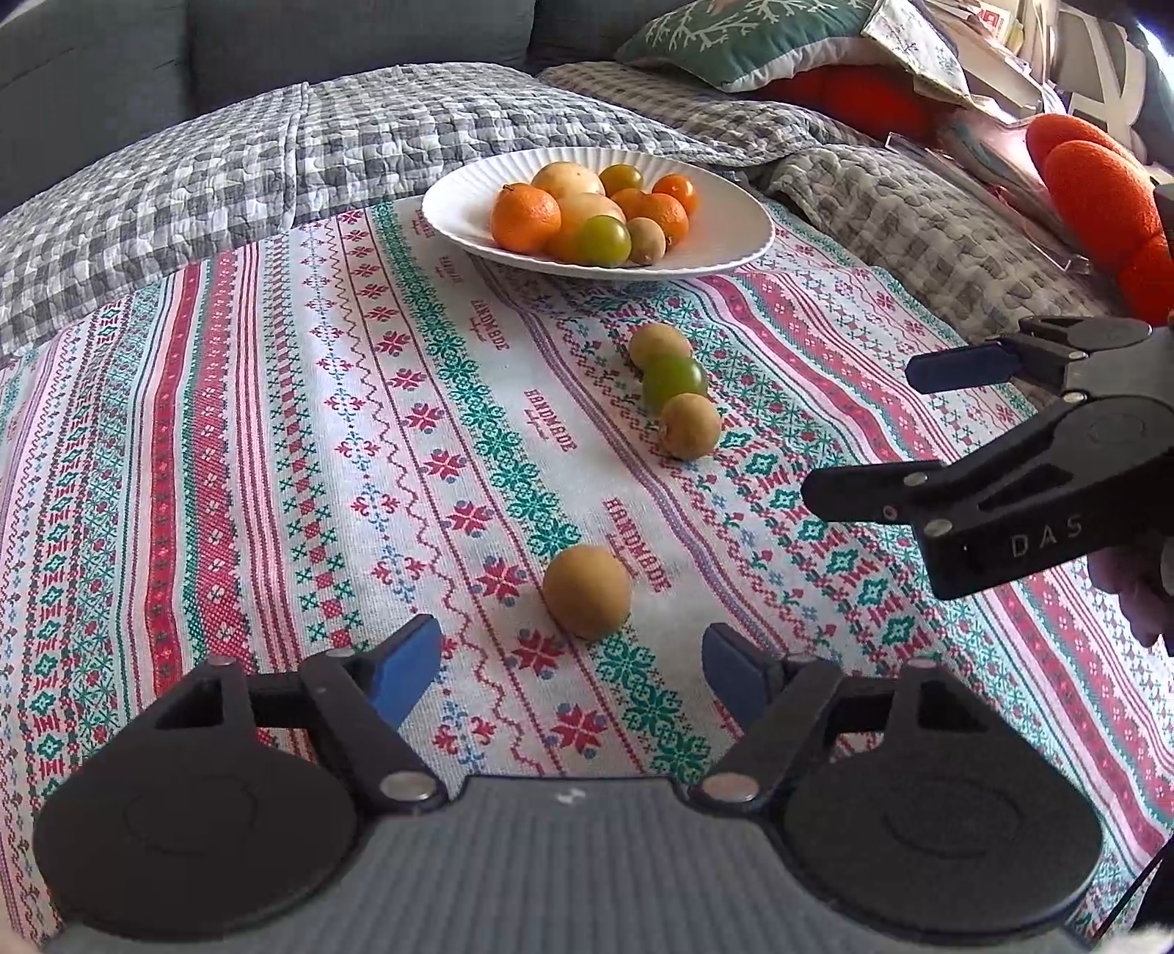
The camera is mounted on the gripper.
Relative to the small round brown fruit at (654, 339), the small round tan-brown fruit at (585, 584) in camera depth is closer.
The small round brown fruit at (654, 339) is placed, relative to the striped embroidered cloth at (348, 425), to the right in this shot.
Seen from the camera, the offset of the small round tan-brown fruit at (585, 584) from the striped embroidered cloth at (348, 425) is 97mm to the right, 56mm down and 53mm back.
